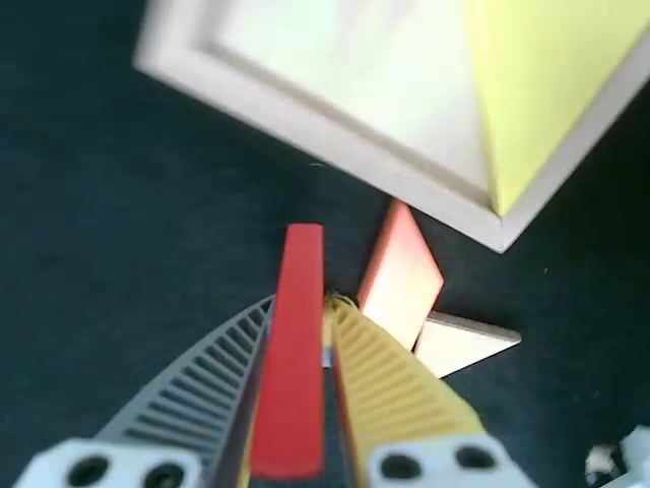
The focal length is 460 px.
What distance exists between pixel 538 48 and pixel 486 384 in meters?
0.133

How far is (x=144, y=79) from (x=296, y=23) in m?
0.048

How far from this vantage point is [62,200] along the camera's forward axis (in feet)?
0.493

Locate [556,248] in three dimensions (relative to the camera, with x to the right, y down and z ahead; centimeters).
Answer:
(8.5, 0.1, 16.9)

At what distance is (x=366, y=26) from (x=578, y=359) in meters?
0.155

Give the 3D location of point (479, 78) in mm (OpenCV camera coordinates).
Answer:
(48, -51, 143)

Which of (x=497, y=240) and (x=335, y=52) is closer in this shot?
(x=335, y=52)

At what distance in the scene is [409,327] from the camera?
0.571ft

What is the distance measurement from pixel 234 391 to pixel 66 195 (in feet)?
0.320

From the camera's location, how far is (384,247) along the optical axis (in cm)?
15.9

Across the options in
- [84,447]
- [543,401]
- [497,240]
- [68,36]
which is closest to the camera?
[84,447]

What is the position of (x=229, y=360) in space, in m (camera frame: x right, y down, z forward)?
(-0.021, 0.026, 0.101)

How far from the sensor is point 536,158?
154 millimetres

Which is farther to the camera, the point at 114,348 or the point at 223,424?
the point at 114,348

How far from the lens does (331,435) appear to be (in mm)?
204

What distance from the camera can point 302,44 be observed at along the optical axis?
0.456 ft

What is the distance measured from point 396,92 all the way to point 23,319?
0.154 m

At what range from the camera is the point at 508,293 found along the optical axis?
0.176 meters

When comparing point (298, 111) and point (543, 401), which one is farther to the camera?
point (543, 401)

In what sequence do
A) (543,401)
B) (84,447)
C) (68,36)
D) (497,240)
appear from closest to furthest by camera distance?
(84,447) < (68,36) < (497,240) < (543,401)

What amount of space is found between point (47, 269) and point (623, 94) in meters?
0.199

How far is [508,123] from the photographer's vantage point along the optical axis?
0.149 m

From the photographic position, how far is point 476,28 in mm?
137
